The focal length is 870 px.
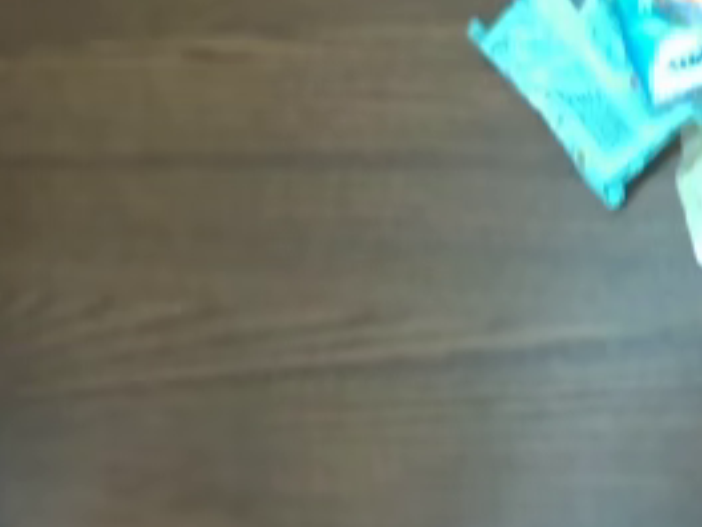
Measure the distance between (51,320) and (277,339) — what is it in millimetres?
166

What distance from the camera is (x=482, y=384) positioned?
45.4 cm

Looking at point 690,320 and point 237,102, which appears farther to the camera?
point 237,102

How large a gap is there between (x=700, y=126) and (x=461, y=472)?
0.213 metres

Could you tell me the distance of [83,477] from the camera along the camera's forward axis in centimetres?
56.3

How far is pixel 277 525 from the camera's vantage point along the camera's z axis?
50.3 cm

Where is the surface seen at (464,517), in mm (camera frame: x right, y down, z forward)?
(59, 130, 457)

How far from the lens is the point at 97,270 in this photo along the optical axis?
1.853 feet

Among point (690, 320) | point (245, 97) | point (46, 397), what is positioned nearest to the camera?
point (690, 320)

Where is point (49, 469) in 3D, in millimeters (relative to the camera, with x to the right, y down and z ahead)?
(-187, 127, 574)

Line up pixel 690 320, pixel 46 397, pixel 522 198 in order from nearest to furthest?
1. pixel 690 320
2. pixel 522 198
3. pixel 46 397

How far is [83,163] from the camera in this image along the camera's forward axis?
22.53 inches

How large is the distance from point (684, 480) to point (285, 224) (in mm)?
253

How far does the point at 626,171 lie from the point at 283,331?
216mm

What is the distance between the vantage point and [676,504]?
412 mm

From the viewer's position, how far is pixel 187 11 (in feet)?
1.780

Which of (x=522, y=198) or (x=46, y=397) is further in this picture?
(x=46, y=397)

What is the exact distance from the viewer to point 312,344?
1.633 feet

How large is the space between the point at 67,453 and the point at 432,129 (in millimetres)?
307

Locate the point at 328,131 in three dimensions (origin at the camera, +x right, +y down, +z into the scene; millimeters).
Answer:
(-12, -76, 497)

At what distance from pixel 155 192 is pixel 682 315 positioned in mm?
320

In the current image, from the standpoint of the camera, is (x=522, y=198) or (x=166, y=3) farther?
(x=166, y=3)

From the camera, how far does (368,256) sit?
0.484 meters
